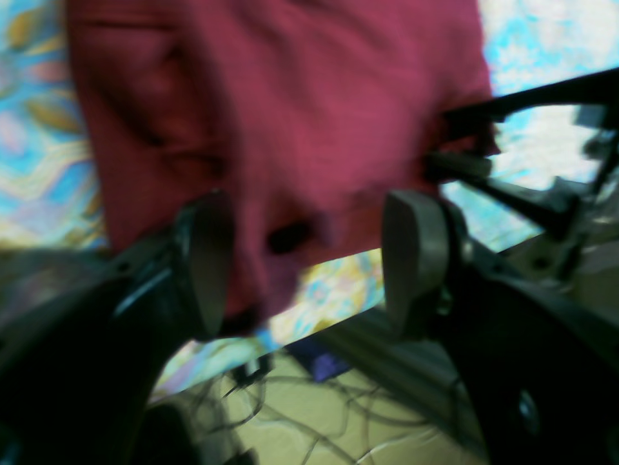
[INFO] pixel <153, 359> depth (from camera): 0.083 metres
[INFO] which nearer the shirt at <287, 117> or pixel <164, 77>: pixel <164, 77>
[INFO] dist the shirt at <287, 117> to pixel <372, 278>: 0.120 metres
